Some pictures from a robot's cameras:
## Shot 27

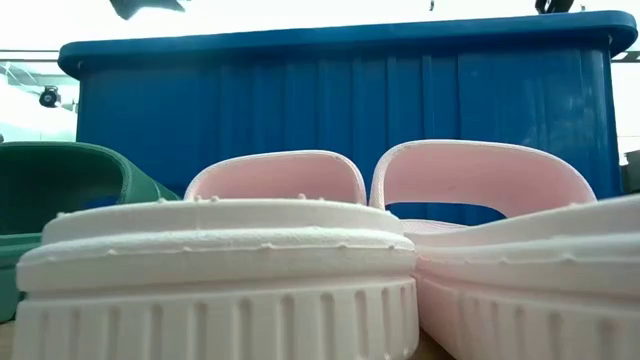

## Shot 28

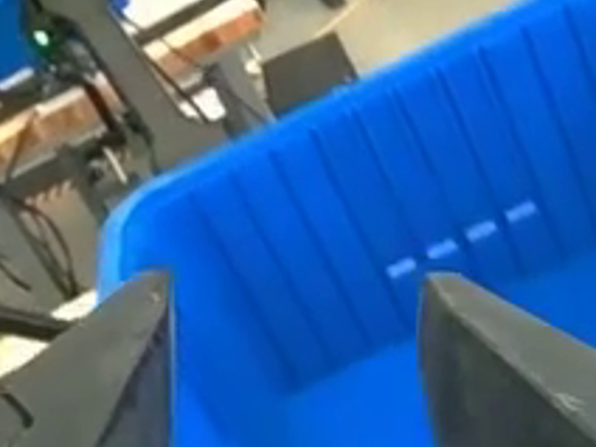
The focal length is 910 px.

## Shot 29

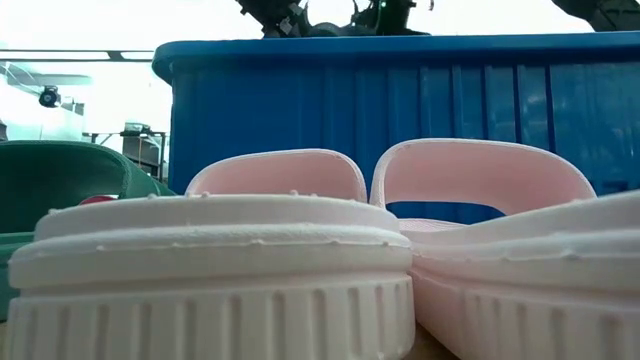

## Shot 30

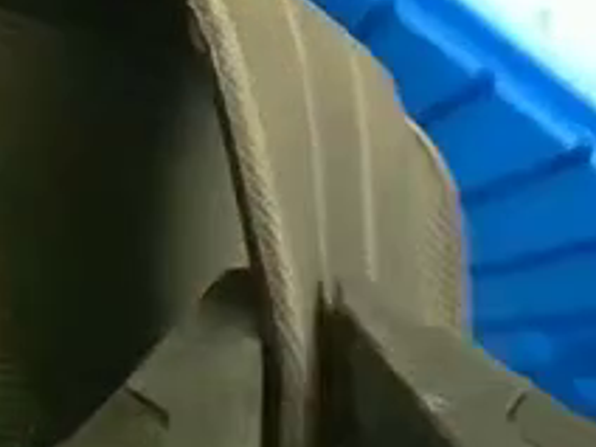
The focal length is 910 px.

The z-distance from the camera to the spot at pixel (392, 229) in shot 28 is 62 cm.
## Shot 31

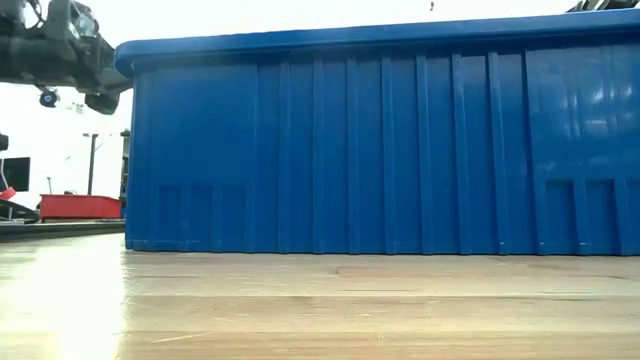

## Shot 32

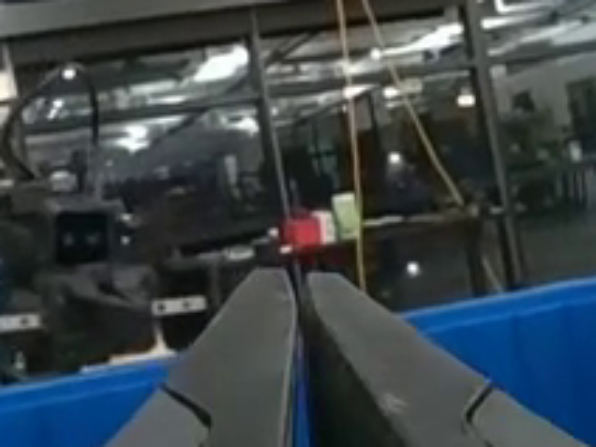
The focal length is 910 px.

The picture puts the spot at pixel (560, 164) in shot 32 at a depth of 548 cm.
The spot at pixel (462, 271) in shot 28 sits 63 cm from the camera.
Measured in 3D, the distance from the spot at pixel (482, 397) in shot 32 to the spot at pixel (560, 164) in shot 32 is 563 cm.
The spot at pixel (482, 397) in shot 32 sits 8 cm from the camera.
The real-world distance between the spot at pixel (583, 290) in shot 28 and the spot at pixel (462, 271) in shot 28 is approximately 8 cm.
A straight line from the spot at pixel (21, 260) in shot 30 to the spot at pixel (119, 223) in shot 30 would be 2 cm long.
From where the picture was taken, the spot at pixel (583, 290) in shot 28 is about 64 cm away.
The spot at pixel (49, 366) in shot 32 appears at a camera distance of 62 cm.
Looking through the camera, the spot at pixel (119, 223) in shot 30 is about 15 cm away.
